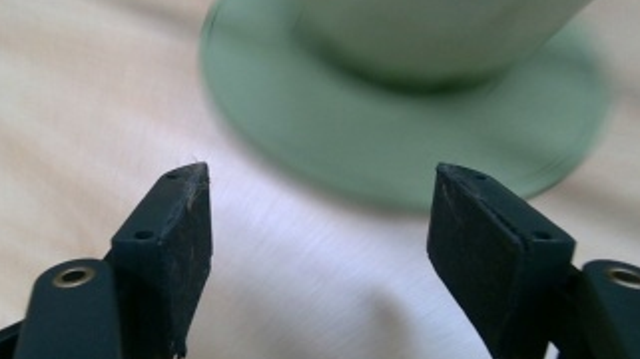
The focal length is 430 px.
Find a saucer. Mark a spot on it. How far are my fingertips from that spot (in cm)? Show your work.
Where the fingertips would meet: pixel (320, 214), depth ≈ 11.2 cm
Saucer: pixel (359, 136), depth ≈ 14.8 cm
Ahead = object depth - fingertip depth = 14.8 - 11.2 = 3.6 cm
Right of the fingertips ≈ 1.6 cm
Down from the fingertips ≈ -2.4 cm
Distance = sqrt(ahead^2 + right^2 + down^2) = sqrt(3.6^2 + 1.6^2 + (-2.4)^2) = 4.6 cm
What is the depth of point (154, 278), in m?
0.069
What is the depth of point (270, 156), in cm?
14.3
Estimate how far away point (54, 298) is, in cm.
6.1
